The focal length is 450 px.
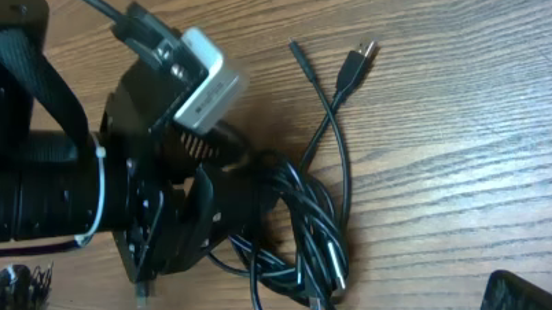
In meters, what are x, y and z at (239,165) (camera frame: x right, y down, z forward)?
(-0.026, 0.007, 0.314)

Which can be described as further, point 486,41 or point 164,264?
point 486,41

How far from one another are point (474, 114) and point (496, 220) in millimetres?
64

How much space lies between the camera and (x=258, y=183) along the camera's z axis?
29.4 cm

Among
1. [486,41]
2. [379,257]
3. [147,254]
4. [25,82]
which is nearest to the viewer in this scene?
[25,82]

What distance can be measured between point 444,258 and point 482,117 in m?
0.088

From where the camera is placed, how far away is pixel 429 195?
11.08 inches

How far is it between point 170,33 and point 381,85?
149 mm

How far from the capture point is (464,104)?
0.275 metres

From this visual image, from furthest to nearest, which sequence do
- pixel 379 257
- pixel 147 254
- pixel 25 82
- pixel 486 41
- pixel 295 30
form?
1. pixel 295 30
2. pixel 379 257
3. pixel 486 41
4. pixel 147 254
5. pixel 25 82

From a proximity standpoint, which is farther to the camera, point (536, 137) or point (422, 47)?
point (422, 47)

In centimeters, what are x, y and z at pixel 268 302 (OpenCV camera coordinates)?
(-0.6, 10.8, 33.3)

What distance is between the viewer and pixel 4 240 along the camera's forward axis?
0.693 ft

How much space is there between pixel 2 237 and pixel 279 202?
18.2 centimetres

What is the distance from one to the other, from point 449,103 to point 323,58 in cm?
9.6

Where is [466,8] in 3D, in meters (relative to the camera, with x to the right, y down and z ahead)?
(0.121, -0.093, 0.278)

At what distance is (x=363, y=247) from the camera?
30.0 centimetres

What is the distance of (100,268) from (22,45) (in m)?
0.313

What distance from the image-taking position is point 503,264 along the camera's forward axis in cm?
25.8

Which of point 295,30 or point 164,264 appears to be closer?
point 164,264

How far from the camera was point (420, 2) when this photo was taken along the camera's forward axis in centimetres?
29.3

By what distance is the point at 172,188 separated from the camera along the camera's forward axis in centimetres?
23.6

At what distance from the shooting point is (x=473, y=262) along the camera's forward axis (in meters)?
0.266
